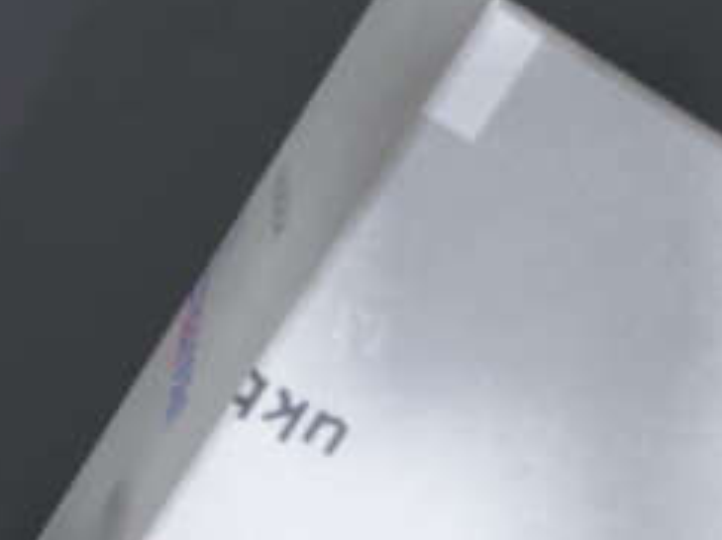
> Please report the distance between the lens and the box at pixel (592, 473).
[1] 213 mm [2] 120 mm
2
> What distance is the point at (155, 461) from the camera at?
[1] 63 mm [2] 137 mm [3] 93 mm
2
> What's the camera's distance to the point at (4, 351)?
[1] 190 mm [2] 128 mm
1
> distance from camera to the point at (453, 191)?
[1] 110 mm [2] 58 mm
1
